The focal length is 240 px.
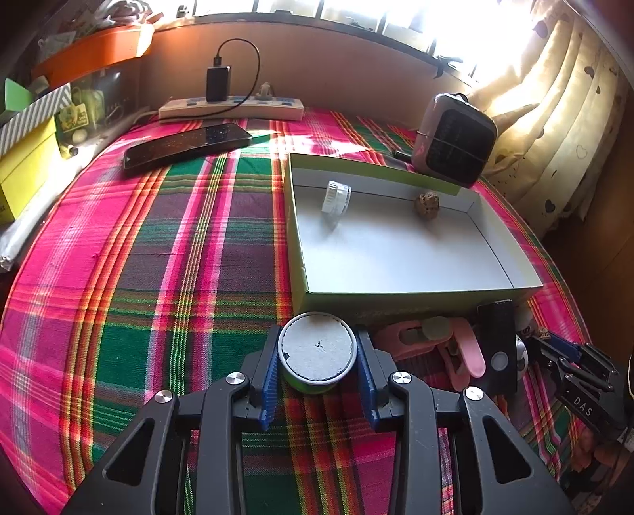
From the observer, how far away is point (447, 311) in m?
0.14

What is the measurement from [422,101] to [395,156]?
0.30 meters

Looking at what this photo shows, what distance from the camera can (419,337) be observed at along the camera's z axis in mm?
124

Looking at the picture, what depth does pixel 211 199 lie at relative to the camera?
191 mm

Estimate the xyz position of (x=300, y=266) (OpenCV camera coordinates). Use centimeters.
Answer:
(-0.8, -0.1, 12.1)

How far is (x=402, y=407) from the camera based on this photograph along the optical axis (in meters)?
0.07

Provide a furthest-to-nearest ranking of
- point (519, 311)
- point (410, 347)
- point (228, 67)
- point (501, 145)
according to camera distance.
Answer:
point (501, 145) > point (228, 67) > point (519, 311) > point (410, 347)

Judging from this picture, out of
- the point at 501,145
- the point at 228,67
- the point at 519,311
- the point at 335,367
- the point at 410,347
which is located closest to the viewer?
the point at 335,367

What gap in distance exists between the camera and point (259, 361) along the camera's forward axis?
0.09 m

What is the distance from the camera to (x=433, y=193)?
0.22 metres

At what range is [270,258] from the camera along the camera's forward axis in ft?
0.54

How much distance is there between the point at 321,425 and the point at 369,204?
19.2 cm

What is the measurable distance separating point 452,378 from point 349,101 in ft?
1.85

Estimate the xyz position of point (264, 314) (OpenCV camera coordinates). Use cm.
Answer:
(-3.0, 2.6, 13.8)

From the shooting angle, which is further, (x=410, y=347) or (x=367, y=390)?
(x=410, y=347)

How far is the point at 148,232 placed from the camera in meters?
0.15

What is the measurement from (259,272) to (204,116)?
33.4 centimetres

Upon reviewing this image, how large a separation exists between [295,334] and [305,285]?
0.072ft

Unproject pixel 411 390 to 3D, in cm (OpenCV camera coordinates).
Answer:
(3.1, 4.0, 6.9)

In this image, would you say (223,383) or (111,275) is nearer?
(223,383)

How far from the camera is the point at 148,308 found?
121 millimetres

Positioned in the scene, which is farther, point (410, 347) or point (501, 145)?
point (501, 145)

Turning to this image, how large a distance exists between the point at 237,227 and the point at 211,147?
0.453 feet
